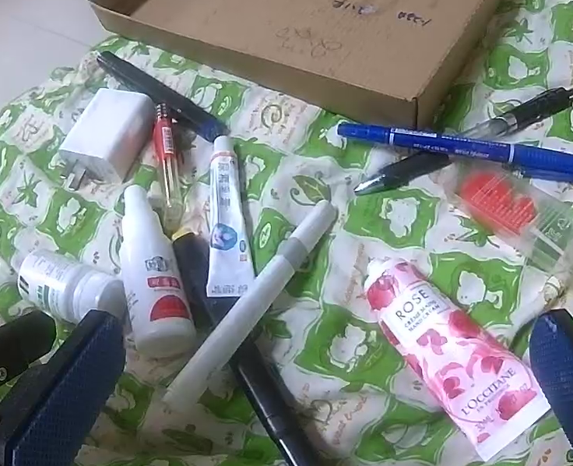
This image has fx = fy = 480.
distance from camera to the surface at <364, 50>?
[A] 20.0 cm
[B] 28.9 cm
[B]
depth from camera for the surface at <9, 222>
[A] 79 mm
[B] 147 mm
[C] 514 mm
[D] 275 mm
[D]
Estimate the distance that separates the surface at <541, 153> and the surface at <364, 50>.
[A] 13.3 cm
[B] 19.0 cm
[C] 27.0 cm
[A]
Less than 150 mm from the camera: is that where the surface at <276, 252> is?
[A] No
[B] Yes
[A]
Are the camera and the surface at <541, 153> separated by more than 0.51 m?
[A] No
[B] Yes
[A]
